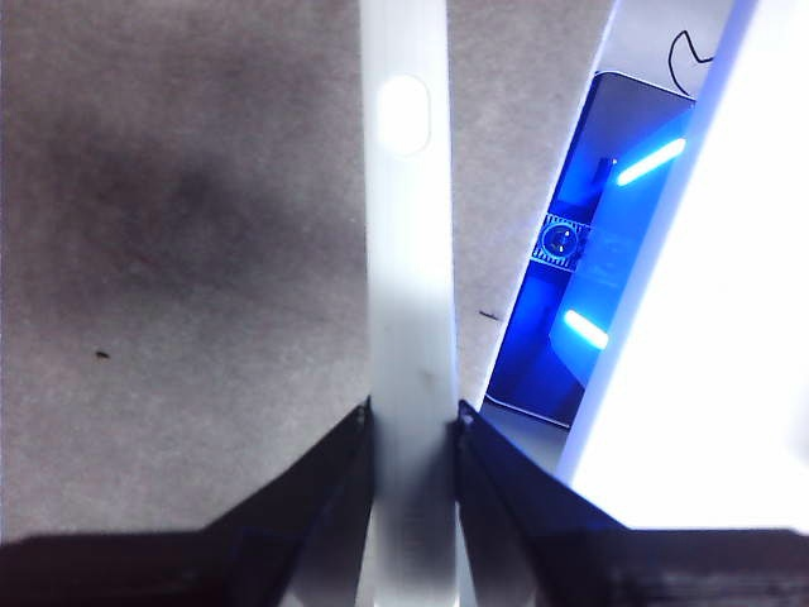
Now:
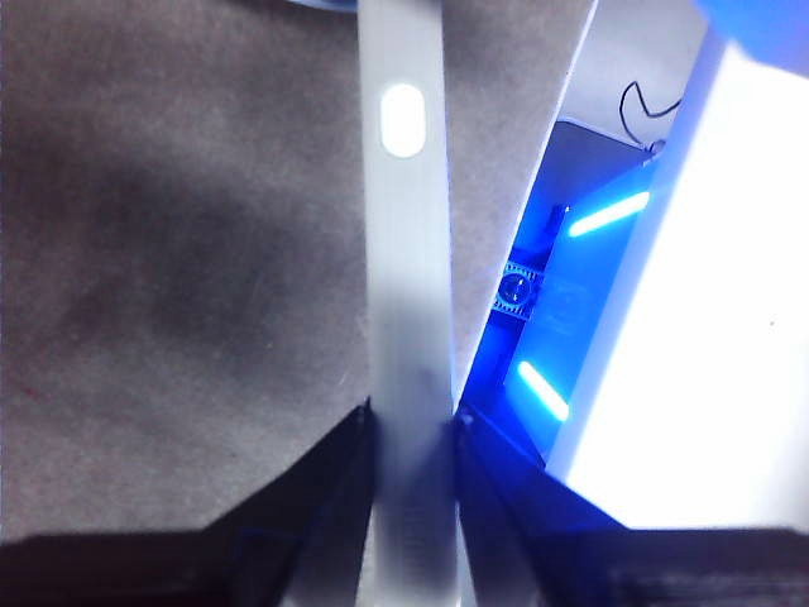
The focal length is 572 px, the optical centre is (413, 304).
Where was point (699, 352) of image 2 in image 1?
[752, 229]
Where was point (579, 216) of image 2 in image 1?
[626, 166]
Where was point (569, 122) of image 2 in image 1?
[615, 72]
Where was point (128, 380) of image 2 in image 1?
[229, 254]
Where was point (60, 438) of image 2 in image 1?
[172, 306]
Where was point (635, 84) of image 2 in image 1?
[685, 33]
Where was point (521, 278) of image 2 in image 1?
[567, 230]
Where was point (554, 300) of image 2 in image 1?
[600, 251]
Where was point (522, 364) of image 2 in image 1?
[569, 313]
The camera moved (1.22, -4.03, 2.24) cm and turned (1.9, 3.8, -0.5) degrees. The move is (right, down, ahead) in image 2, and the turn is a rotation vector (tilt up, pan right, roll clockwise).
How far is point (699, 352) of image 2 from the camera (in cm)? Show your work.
Same point in image 1: (752, 229)
Lens distortion: small
Corrected for the turn = (752, 229) rotated by (-1.9, -3.8, 0.5) degrees = (702, 253)
Disparity in y = 253 - 352 = -99 px
Pixels from centre = 253 - 304 = -51 px
Depth = (focal length · move down - pixels from centre · move ahead) / disparity = (572 · (-4.03) - (-51) · 2.24) / (-99) = (-2305.16 - (-114.24)) / (-99) = -2190.92 / (-99) = 22.1 cm
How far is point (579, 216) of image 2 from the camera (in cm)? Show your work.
Same point in image 1: (626, 166)
Lens distortion: small
Corrected for the turn = (626, 166) rotated by (-1.9, -3.8, 0.5) degrees = (583, 190)
Disparity in y = 190 - 216 = -26 px
Pixels from centre = 190 - 304 = -114 px
Depth = (focal length · move down - pixels from centre · move ahead) / disparity = (572 · (-4.03) - (-114) · 2.24) / (-26) = (-2305.16 - (-255.36)) / (-26) = -2049.8 / (-26) = 78.8 cm
